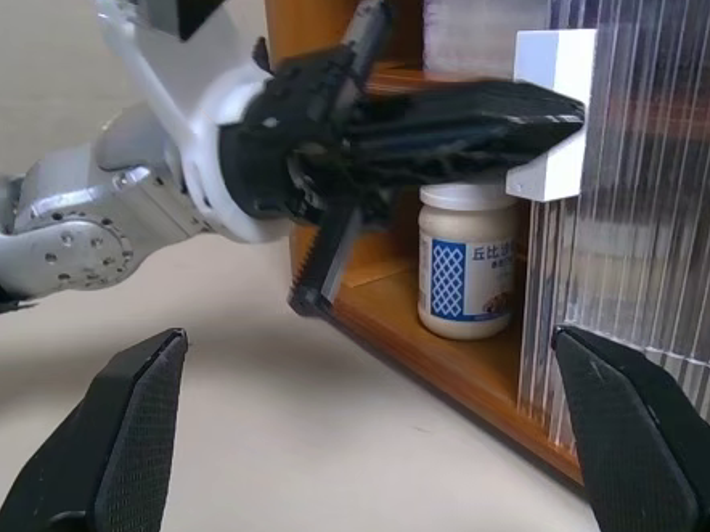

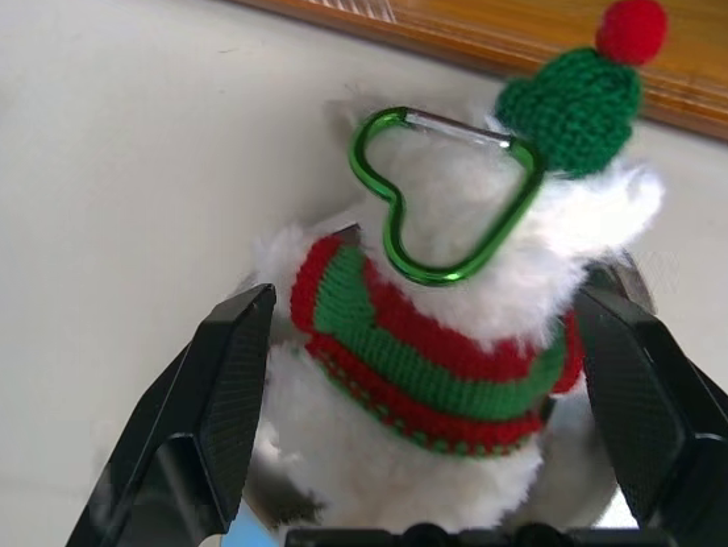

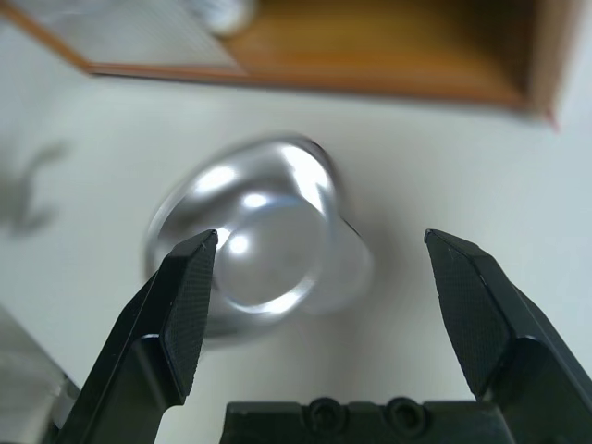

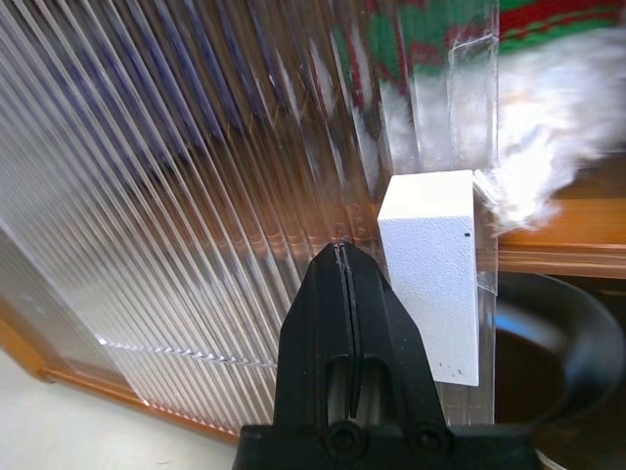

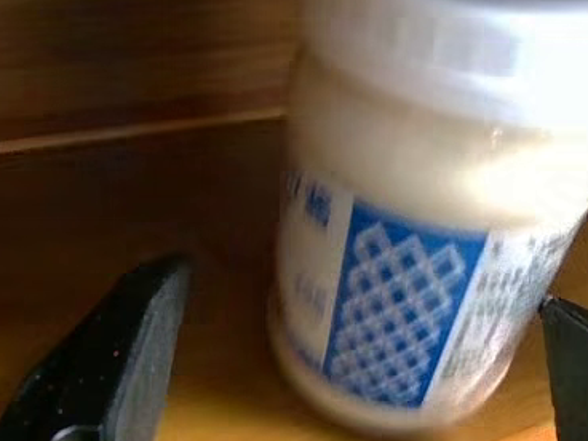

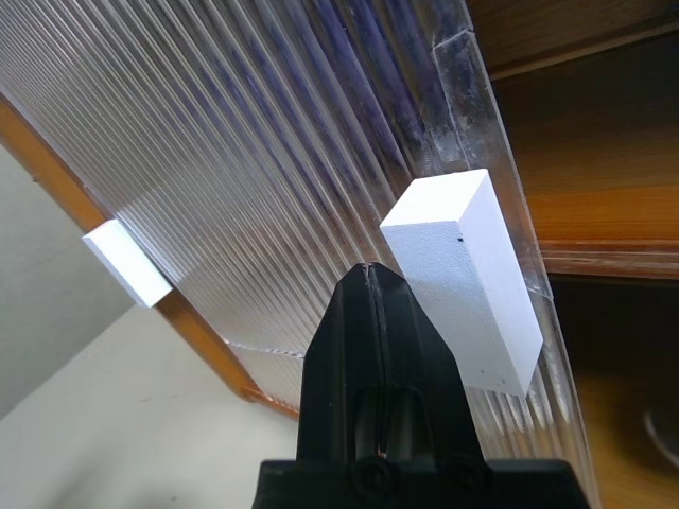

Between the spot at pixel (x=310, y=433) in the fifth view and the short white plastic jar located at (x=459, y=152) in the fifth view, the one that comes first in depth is the short white plastic jar located at (x=459, y=152) in the fifth view.
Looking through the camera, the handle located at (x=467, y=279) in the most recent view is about 90 millimetres away.
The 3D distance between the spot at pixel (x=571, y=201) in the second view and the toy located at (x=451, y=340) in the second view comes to 38 millimetres.
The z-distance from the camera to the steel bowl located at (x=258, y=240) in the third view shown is 240 millimetres.
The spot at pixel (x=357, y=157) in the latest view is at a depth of 120 millimetres.
